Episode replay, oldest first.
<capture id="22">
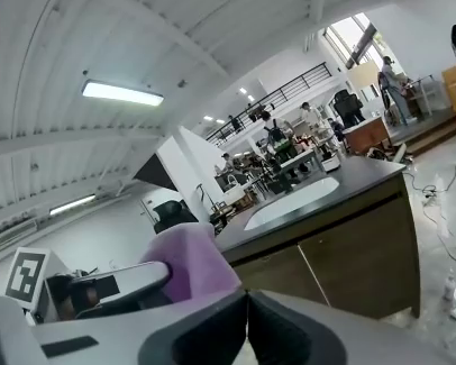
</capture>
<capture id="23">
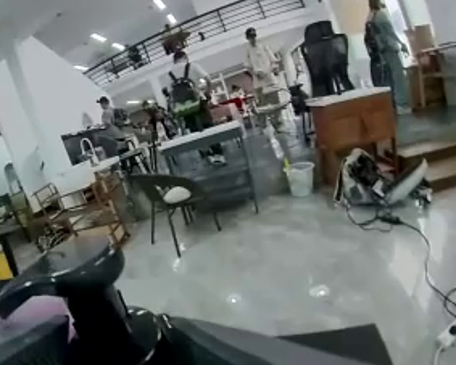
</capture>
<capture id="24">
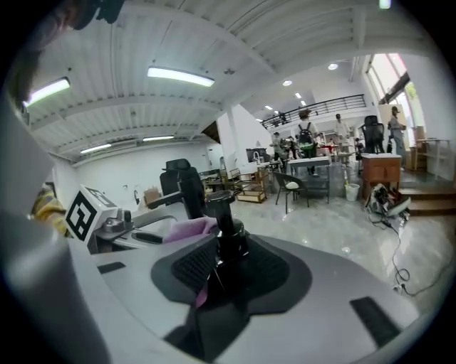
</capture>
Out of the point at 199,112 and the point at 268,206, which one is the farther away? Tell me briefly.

The more distant is the point at 199,112.

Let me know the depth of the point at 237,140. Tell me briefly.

Somewhere near 2951 mm.

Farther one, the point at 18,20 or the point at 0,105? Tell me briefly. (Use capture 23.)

The farther one is the point at 0,105.

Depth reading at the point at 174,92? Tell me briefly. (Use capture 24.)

It's roughly 1977 mm from the lens.

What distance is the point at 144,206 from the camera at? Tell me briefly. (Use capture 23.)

Looks like 2734 mm.

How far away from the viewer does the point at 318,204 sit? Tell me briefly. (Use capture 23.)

That's 2114 mm.

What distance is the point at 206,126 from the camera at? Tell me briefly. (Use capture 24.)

It's roughly 4174 mm from the lens.

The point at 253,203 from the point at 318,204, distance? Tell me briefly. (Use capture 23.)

Roughly 596 mm.

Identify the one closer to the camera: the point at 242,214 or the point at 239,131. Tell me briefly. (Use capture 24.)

The point at 242,214 is nearer the lens.

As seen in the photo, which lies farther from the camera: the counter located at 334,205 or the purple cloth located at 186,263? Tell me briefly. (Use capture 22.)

My answer is the counter.

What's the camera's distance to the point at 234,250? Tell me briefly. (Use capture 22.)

Roughly 607 mm from the viewpoint.

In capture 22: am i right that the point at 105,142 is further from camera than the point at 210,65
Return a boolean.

True

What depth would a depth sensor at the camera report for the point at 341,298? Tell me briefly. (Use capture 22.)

It's 490 mm away.

